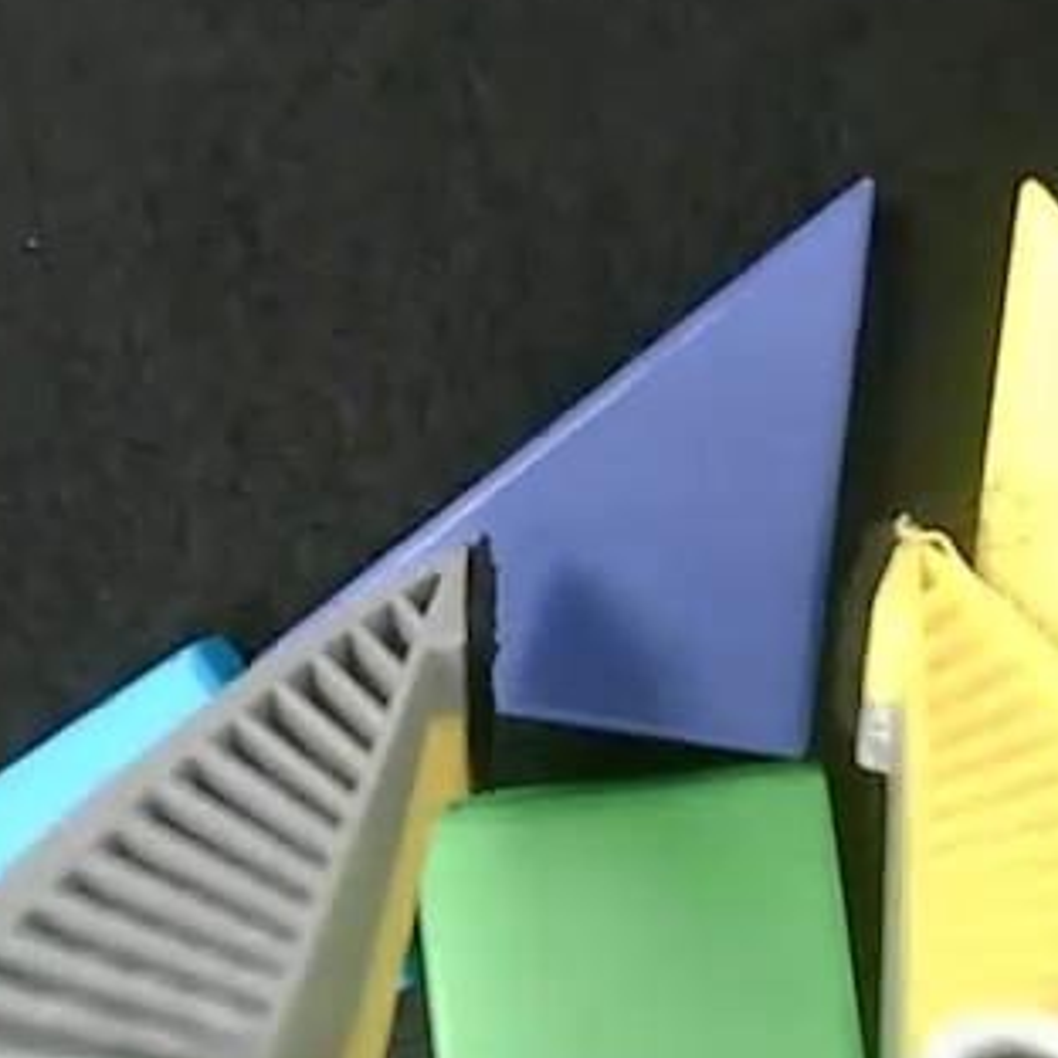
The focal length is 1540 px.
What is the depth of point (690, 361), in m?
0.123
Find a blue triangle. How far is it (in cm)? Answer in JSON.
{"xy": [686, 537], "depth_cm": 12.3}
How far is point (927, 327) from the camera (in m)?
0.128
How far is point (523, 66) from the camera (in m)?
0.132
